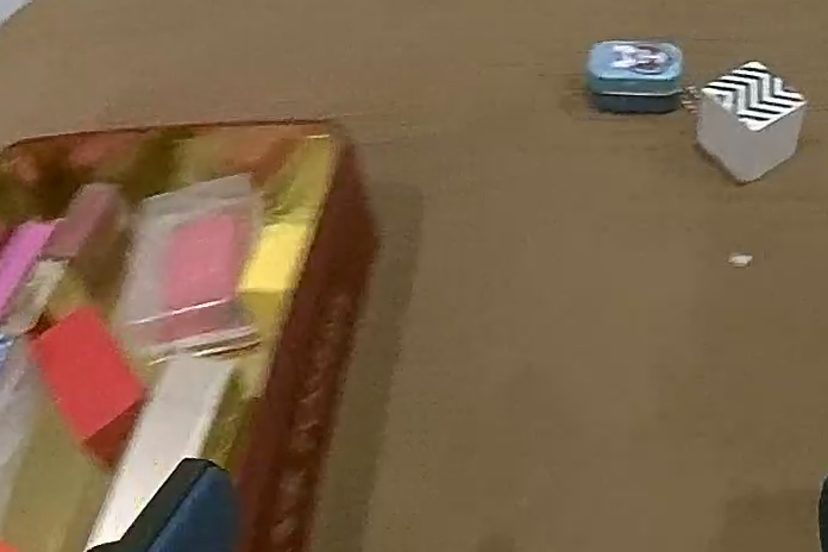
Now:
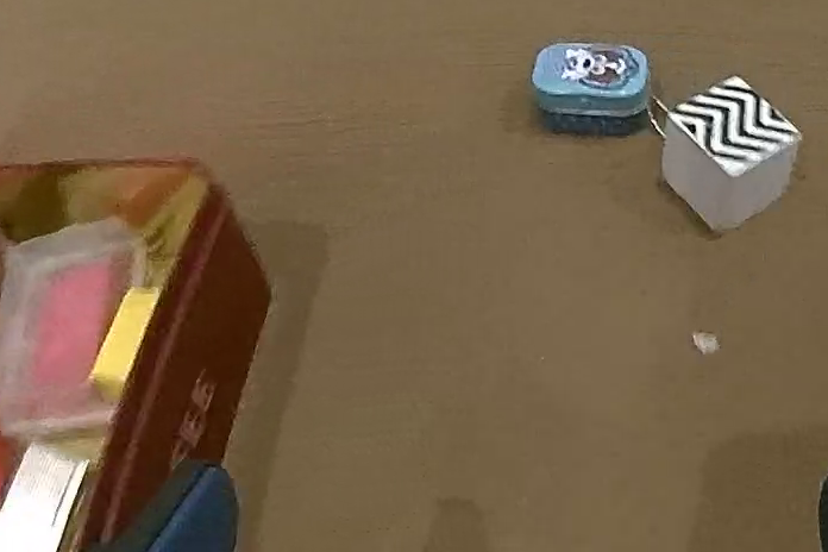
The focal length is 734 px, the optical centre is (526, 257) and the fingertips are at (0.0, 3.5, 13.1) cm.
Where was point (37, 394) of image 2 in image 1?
[171, 320]
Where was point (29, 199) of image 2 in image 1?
[146, 164]
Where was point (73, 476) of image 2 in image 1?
[213, 387]
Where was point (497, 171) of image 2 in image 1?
[561, 141]
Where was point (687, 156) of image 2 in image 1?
[716, 121]
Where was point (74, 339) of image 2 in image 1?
[204, 277]
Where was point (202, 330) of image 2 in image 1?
[336, 256]
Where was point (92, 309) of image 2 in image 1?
[218, 252]
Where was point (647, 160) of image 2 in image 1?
[685, 129]
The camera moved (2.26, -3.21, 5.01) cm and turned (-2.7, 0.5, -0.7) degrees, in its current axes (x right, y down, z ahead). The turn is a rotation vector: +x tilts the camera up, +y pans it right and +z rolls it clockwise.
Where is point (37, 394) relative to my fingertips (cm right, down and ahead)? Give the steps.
Match in image 1: (171, 320)
Lens distortion: too large to triangulate
Estimated depth ≈ 18.6 cm
Right of the camera ≈ -15.0 cm
Down from the camera ≈ 4.2 cm
From the fingertips = (right, down, depth) − fingertips = (-15.0, 4.2, 18.6) − (0.0, 3.5, 13.1) = (-15.0, 0.7, 5.5) cm
Is that point where the fingertips would close? no
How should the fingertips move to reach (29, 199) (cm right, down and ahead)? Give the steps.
Match in image 1: (146, 164)
Lens distortion: too large to triangulate
Estimated depth ≈ 21.4 cm
Right of the camera ≈ -17.5 cm
Down from the camera ≈ -2.1 cm
From the fingertips = (right, down, depth) − fingertips = (-17.5, -2.1, 21.4) − (0.0, 3.5, 13.1) = (-17.5, -5.6, 8.3) cm
Is that point where the fingertips would close? no
